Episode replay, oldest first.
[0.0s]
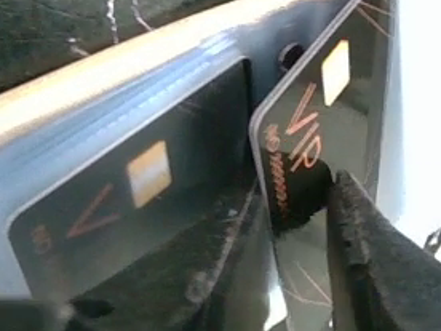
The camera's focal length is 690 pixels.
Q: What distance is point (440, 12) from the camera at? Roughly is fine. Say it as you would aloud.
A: Sixteen centimetres.
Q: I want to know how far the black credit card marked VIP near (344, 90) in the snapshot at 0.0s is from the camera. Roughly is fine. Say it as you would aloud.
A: Fourteen centimetres.
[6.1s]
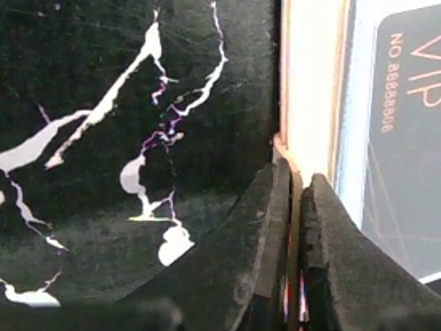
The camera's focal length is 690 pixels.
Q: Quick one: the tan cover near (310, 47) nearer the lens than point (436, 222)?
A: Yep.
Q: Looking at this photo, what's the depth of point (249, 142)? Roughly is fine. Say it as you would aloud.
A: Fifteen centimetres.
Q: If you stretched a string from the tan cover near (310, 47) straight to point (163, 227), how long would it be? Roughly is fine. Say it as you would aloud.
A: Six centimetres.
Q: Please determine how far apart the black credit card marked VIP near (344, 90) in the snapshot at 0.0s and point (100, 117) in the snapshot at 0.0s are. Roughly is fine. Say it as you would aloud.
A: Five centimetres.
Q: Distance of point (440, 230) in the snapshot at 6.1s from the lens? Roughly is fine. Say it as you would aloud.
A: Eighteen centimetres.
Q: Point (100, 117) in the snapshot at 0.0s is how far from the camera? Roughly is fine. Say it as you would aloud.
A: Twelve centimetres.
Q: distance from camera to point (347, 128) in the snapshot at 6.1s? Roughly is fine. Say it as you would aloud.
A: Fifteen centimetres.
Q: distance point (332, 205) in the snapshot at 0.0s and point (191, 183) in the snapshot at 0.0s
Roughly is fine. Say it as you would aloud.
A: Three centimetres.
